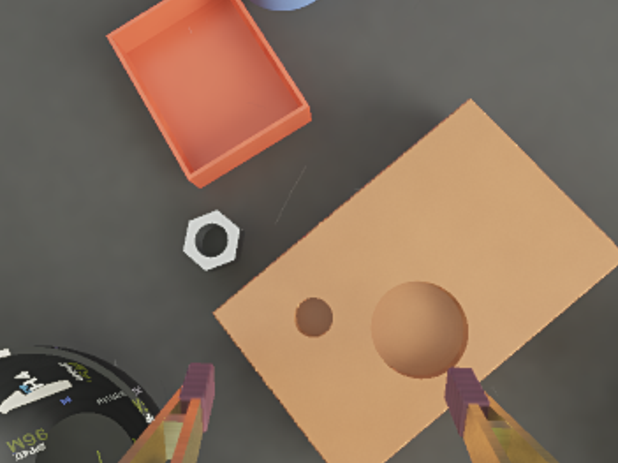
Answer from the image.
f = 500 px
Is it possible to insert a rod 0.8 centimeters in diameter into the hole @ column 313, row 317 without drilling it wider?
yes
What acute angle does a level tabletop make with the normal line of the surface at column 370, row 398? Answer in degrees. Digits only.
90
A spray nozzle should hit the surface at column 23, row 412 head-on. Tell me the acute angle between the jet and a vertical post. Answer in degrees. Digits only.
41
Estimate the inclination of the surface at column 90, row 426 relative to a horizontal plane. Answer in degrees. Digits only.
0
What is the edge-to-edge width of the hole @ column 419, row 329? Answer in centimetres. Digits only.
3.0
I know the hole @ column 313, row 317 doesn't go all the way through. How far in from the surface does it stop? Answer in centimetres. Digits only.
0.8
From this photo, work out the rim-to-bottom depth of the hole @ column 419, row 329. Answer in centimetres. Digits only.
0.7
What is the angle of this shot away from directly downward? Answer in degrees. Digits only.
8
